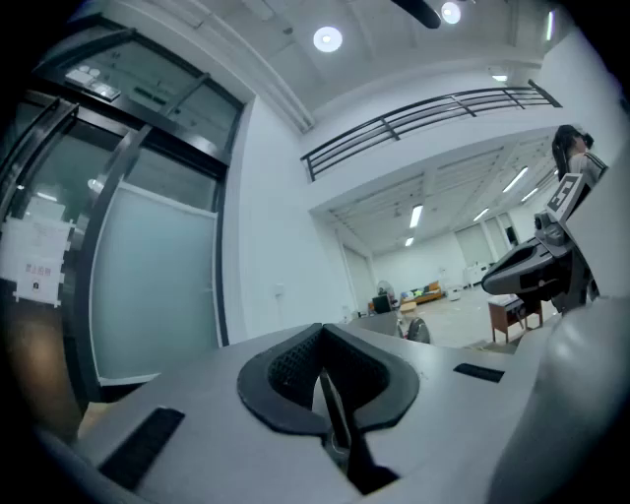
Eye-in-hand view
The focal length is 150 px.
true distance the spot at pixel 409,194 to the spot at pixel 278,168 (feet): 8.1
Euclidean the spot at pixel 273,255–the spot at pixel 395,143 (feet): 6.9
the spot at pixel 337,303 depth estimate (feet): 6.8
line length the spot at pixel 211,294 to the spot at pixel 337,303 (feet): 5.3
